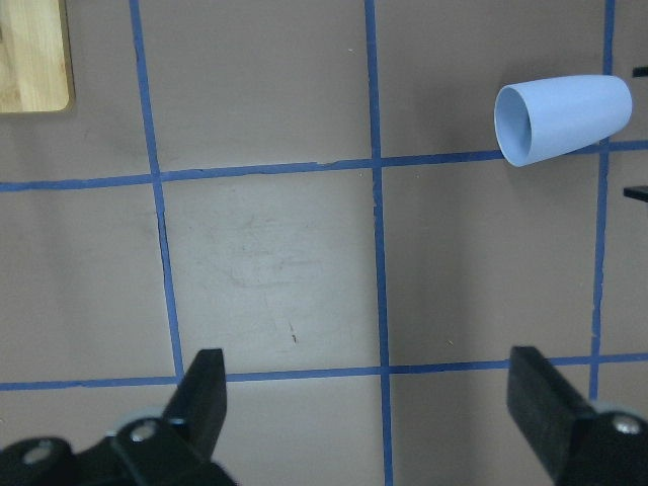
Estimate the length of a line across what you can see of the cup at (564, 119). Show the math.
Actual size ≈ 6.9 cm
Edges: (554, 78), (572, 150)
Size in the image = √((572 - 554)² + (150 - 78)²) = 74 px
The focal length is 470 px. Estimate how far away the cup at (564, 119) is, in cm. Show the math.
Distance = focal length × actual size / size in the image = 470 × 6.9 / 74 = 43.8 cm
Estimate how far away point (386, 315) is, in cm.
53.4
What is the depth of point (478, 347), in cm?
53.8
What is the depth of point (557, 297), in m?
0.53
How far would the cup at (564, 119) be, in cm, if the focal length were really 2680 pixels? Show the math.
Distance = focal length × actual size / size in the image = 2680 × 6.9 / 74 = 249.9 cm
